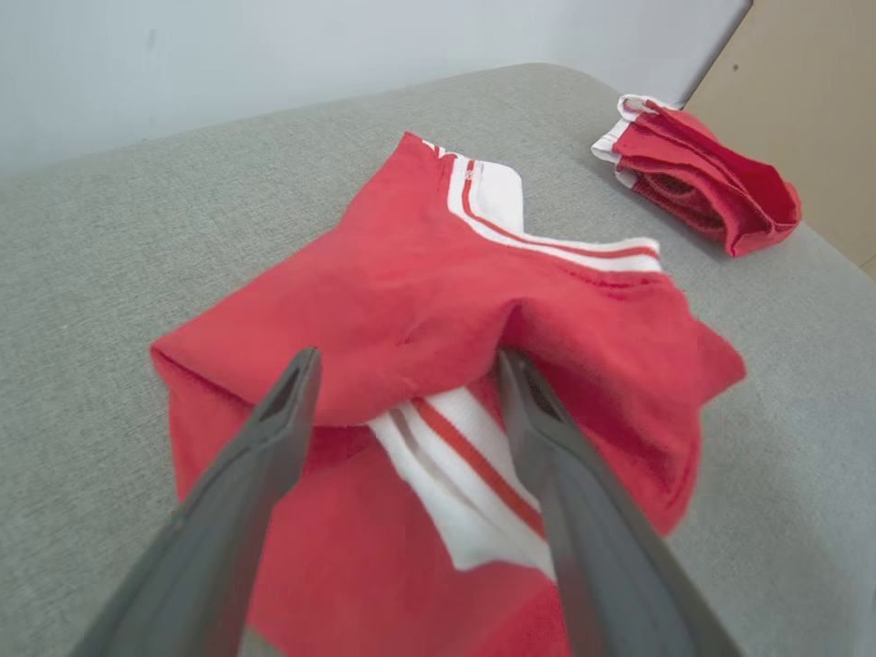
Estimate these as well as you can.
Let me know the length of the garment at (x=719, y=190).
0.138 meters

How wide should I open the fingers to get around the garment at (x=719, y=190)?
0.056 meters

